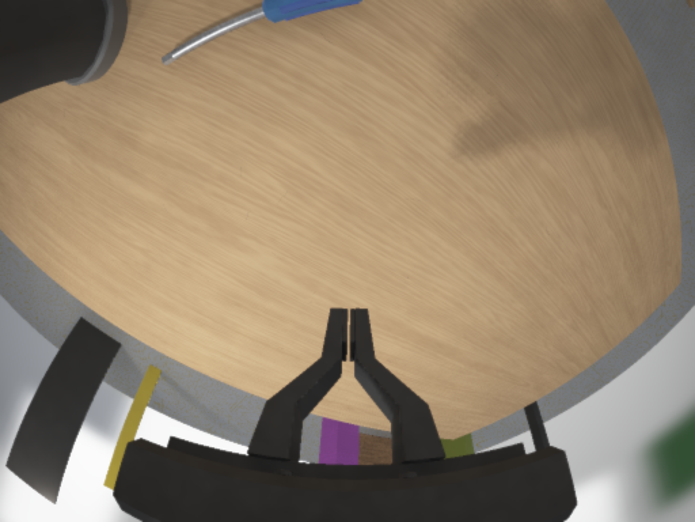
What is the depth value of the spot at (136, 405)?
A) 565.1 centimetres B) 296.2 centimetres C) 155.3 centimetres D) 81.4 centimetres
C
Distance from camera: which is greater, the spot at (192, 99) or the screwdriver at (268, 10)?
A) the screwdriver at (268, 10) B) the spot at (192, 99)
B
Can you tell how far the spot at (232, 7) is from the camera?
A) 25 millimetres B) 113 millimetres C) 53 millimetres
B
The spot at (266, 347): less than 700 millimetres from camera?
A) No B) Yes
B
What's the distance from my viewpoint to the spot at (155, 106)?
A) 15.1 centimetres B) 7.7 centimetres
A
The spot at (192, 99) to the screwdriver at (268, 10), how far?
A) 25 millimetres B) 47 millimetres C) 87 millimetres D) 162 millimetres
C
